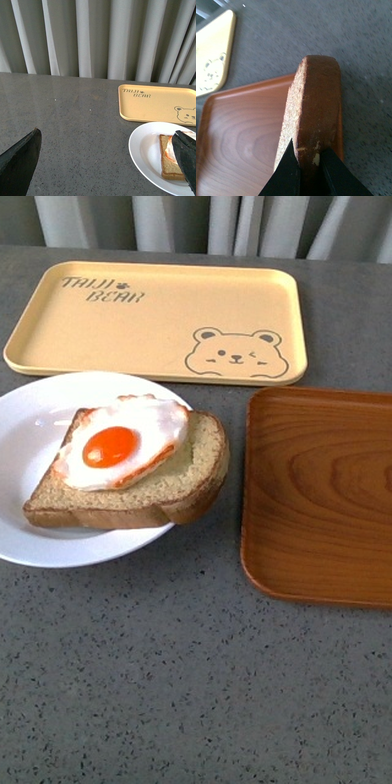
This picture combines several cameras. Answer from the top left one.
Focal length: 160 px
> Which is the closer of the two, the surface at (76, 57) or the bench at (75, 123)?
the bench at (75, 123)
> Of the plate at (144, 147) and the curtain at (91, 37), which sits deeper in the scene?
the curtain
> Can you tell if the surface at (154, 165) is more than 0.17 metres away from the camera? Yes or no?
yes
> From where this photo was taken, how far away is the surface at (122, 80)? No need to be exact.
around 0.75 metres
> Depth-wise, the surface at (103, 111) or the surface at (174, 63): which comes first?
the surface at (103, 111)
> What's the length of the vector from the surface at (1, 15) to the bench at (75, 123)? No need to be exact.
around 0.55 metres
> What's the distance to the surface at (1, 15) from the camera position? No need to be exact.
around 0.64 metres
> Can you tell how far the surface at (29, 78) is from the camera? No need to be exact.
around 0.74 metres
